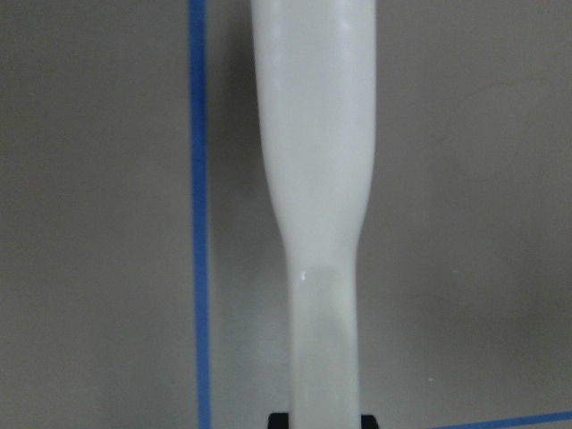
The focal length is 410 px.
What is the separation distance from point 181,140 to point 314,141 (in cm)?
15.1

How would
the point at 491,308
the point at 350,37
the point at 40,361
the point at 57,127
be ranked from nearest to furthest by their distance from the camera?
1. the point at 350,37
2. the point at 57,127
3. the point at 40,361
4. the point at 491,308

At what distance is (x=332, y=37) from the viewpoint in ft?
0.457

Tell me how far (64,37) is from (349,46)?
18.5 centimetres

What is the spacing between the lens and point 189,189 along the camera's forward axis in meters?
0.278

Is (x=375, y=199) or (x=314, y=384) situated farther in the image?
(x=375, y=199)

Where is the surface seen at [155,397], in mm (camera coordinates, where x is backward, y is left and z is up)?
(-320, 102, -143)

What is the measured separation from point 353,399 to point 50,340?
238mm

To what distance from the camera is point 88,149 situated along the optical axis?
0.261 meters

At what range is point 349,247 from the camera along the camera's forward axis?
154 mm

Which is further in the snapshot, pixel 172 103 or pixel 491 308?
pixel 491 308

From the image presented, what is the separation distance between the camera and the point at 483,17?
0.902 feet

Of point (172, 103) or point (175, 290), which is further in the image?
point (175, 290)

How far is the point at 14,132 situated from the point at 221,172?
0.126m

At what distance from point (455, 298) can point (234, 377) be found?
189mm

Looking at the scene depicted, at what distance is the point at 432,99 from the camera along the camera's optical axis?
0.285 metres

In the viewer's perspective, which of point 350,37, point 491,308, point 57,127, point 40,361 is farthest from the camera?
point 491,308

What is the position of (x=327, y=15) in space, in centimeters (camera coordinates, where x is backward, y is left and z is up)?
(-13.9, -1.4, 6.6)

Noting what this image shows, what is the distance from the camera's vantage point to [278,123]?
144 mm

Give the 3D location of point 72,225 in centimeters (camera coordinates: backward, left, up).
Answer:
(-27.3, 14.2, -0.8)

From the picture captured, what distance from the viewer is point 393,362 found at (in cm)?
34.6

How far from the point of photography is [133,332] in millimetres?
302

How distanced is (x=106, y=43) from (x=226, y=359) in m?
0.235
